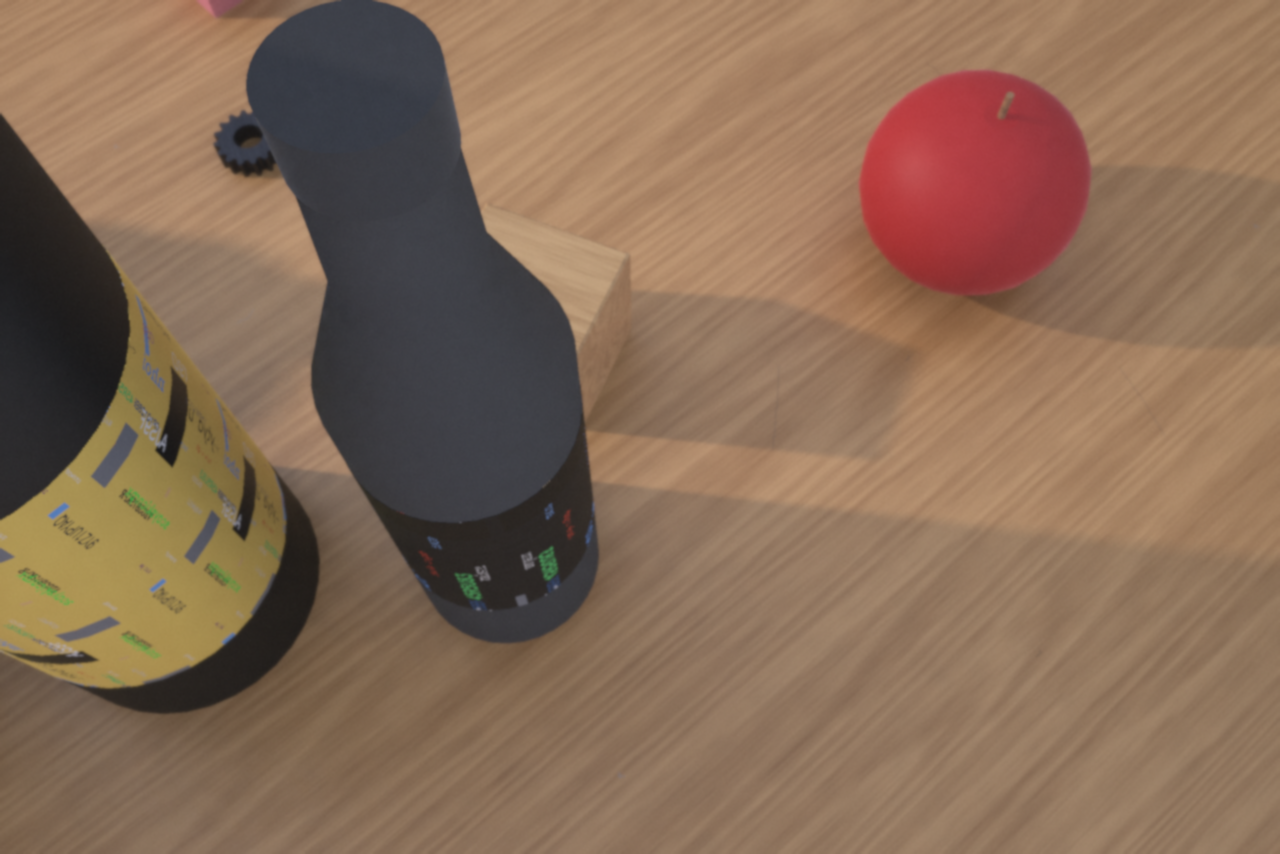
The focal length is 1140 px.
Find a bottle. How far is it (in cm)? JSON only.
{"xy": [429, 326], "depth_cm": 21.2}
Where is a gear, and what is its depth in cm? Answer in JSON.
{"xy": [234, 142], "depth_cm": 44.6}
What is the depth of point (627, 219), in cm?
43.8
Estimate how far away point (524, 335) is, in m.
0.233
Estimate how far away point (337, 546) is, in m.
0.383
